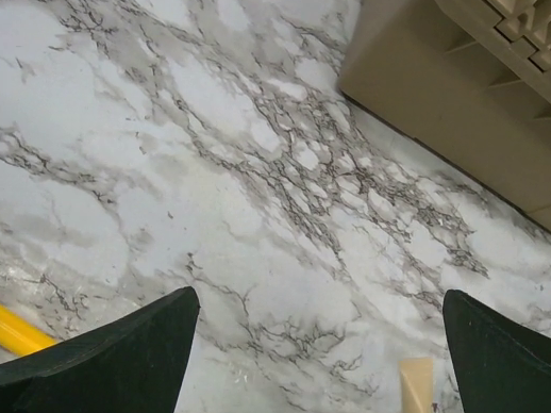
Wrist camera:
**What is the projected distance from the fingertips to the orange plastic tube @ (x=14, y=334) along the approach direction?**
approx. 1.2 inches

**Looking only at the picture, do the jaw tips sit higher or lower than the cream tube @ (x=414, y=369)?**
higher

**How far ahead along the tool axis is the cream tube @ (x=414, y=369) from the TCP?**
approx. 1.5 inches

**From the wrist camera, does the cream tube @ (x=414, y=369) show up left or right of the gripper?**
right

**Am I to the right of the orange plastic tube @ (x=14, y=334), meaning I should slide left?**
yes

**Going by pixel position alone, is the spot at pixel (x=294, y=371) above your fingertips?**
no

